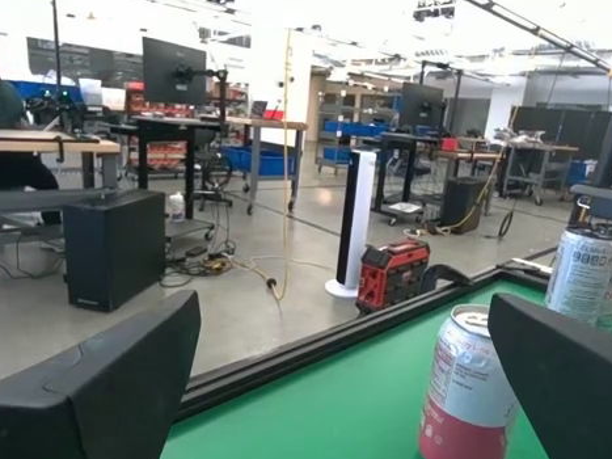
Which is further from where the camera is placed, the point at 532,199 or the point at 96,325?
the point at 532,199

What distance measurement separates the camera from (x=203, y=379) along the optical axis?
1.227 ft

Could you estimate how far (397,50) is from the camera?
5068 mm

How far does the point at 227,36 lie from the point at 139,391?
5305 millimetres

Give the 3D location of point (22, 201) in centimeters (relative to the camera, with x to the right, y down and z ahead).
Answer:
(-142.4, -14.2, 212.5)

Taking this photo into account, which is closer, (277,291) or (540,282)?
(540,282)

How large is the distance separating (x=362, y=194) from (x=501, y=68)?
3.716m

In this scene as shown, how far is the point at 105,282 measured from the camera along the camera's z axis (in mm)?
2029

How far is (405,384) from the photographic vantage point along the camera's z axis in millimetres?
417

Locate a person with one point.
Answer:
(0,101)

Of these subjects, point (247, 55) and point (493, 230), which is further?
point (247, 55)

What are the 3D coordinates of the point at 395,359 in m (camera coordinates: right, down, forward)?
(0.096, 0.141, 0.457)

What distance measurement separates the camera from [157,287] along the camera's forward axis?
242.2cm

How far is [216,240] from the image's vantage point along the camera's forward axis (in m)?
3.216

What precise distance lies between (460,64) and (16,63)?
4.833 meters

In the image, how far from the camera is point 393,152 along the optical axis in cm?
430.7

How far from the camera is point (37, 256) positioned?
2.639 m

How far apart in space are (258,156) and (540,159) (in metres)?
3.536
